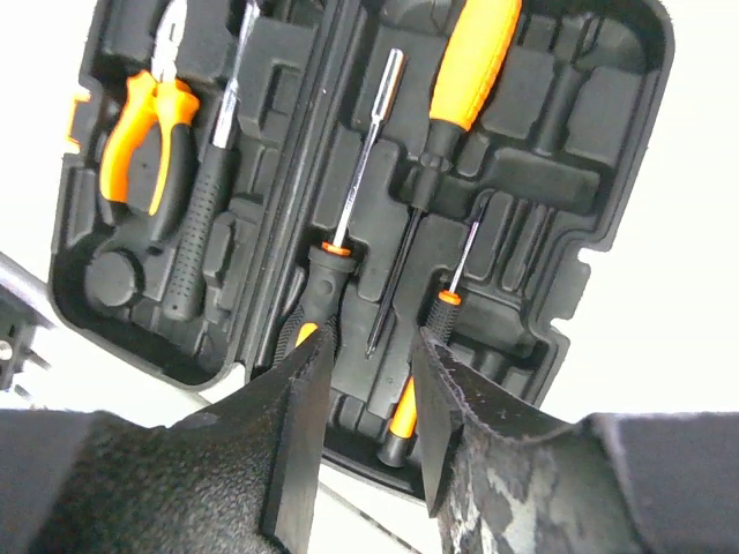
**Question:** If the image were displayed upside down on a monitor, which of the slim screwdriver near (331, 262) or the orange-and-black-handled screwdriver near (480, 39) would a viewer see further up the screen?
1. the slim screwdriver 2. the orange-and-black-handled screwdriver
**Answer:** 1

**Question:** To get the orange-and-black-handled screwdriver near (480, 39) sliding toward the slim screwdriver near (331, 262), which side of it do I hit, right or left, camera view?
1. right 2. left
**Answer:** 1

